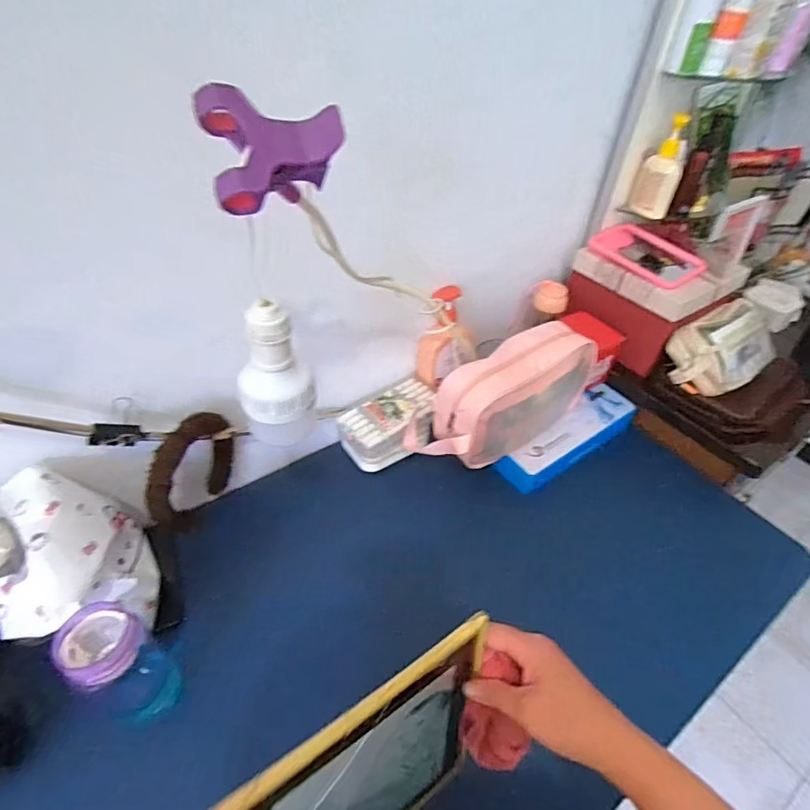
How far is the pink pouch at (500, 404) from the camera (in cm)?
73.1
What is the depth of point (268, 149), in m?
0.288
